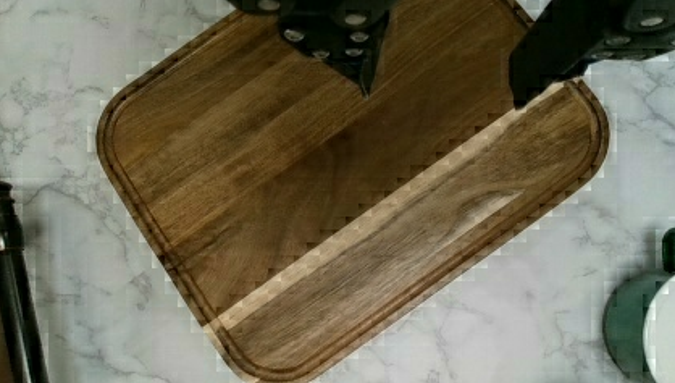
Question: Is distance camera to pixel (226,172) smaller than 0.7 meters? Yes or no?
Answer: yes

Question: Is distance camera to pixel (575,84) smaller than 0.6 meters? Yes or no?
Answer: yes

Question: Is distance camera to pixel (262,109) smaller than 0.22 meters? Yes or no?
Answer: no

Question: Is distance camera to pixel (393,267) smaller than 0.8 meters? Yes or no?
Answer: yes

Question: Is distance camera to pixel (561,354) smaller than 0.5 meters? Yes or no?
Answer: yes

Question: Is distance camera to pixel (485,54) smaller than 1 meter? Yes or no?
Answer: yes

